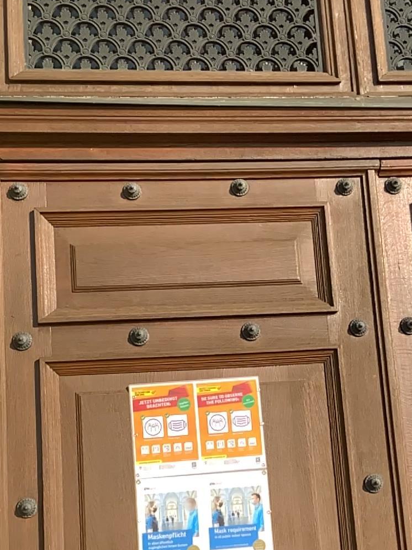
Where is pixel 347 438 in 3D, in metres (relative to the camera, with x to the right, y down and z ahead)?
(0.46, 0.53, 2.82)

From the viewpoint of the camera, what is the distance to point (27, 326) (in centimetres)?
282

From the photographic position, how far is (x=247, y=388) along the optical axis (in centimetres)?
284

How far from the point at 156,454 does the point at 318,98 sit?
1334mm

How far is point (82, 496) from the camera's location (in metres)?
2.70

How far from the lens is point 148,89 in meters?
2.99

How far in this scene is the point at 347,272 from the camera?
296 cm

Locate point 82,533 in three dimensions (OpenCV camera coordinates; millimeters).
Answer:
(-381, 791, 2667)

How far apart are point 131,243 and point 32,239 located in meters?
0.32

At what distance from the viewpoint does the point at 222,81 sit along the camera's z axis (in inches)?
120

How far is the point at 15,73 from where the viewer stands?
2.99 m

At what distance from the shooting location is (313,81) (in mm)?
3118

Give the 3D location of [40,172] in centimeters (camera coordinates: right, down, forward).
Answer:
(-54, -33, 294)

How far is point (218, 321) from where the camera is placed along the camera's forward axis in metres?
2.88
